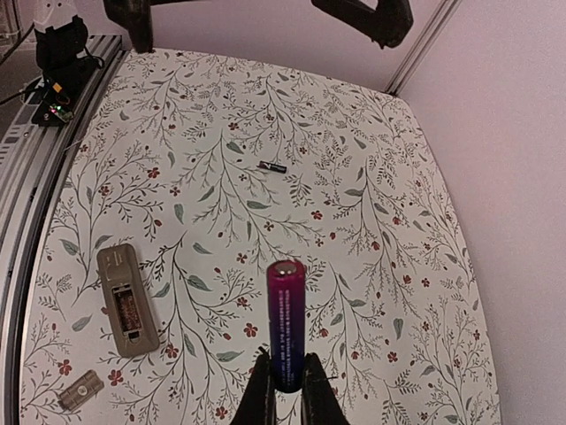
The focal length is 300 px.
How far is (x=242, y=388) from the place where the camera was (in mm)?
298

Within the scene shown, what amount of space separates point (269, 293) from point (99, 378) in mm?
313

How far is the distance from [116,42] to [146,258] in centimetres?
53.2

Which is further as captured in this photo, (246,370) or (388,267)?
(388,267)

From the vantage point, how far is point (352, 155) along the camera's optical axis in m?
0.547

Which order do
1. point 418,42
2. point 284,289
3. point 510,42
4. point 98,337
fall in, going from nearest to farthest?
point 284,289
point 98,337
point 510,42
point 418,42

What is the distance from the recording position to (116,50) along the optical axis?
55.0cm

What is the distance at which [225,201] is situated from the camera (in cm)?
41.8

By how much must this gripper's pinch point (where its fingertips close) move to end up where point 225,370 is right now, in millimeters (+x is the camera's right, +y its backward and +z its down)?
(-68, -209, 127)

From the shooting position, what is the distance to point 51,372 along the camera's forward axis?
9.21 inches

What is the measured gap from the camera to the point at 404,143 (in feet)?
2.046

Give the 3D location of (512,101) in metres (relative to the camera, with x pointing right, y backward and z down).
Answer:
(0.426, -0.425, -0.203)

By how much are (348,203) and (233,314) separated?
10.11 inches

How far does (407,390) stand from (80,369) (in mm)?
414

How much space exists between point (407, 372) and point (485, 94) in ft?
1.754

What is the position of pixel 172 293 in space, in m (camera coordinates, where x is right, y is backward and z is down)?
(-0.131, -0.331, 0.098)

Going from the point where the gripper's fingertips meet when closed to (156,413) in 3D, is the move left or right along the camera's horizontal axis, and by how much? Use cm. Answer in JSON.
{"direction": "left", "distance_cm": 13.8}

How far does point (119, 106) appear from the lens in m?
0.451

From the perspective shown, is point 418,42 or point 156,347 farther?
point 418,42

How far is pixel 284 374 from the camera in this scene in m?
0.080

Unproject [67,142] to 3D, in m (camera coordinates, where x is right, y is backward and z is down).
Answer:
(-0.344, -0.386, -0.107)

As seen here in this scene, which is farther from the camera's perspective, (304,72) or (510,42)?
(304,72)

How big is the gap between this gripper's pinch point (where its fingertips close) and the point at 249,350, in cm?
25.8

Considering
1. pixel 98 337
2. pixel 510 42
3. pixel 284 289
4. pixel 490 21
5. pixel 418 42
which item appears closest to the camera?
pixel 284 289

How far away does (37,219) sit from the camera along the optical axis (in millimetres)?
318

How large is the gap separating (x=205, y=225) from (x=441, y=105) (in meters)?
0.587

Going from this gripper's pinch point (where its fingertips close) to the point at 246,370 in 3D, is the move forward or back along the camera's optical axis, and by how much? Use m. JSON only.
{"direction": "forward", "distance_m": 0.216}
